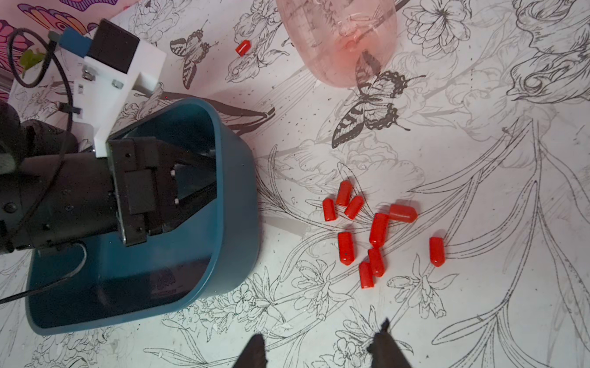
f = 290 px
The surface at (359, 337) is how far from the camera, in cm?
It's 20.9 cm away.
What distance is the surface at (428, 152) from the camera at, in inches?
Depth: 8.5 in.
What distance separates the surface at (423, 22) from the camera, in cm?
24.6 cm or so.
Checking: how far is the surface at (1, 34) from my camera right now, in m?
It's roughly 0.626 m from the lens.
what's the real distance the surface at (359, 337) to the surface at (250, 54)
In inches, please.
Best guess: 11.4 in.
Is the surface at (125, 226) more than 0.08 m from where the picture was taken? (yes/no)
yes
